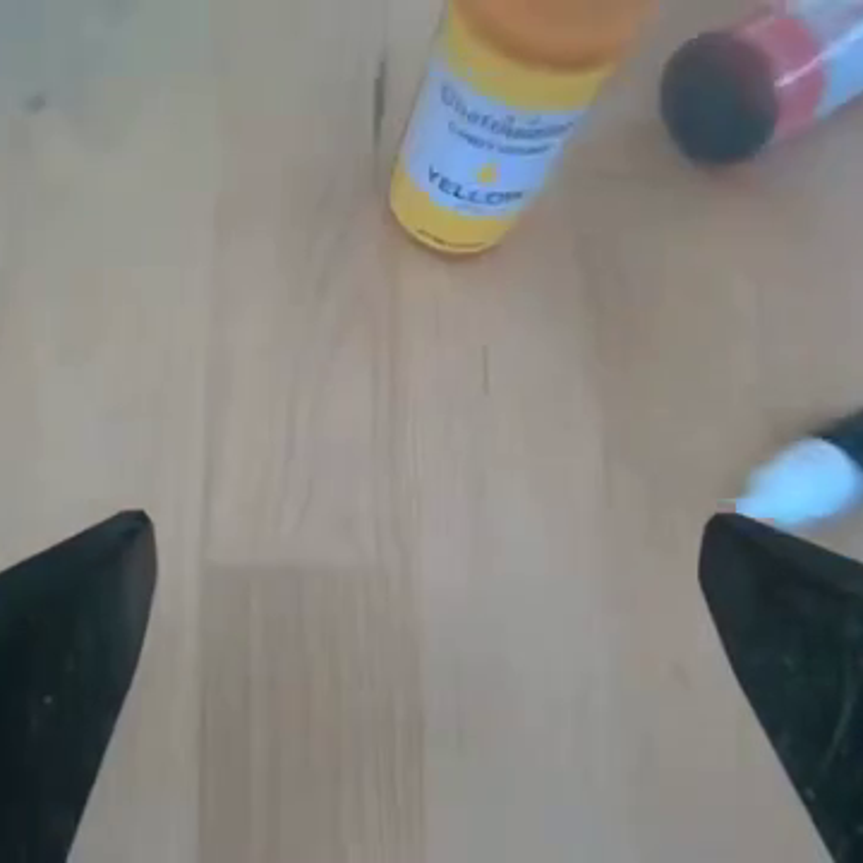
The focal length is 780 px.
- If we keep only the pixel columns to the right of the yellow food coloring bottle near column 509, row 121's center, is the small dark bottle near column 833, row 463's center kept?
- yes
- If you stood in front of the camera looking at it, would the red bottle near column 809, row 58 be on your right?
- no
- Reading this photo right to left, which comes first, the red bottle near column 809, row 58 or the yellow food coloring bottle near column 509, row 121?
- the red bottle
- If pixel rows were numbered from the bottom of the photo upward, which of the red bottle near column 809, row 58 or the small dark bottle near column 833, row 463 would sit on a lower-numbered row?
- the small dark bottle
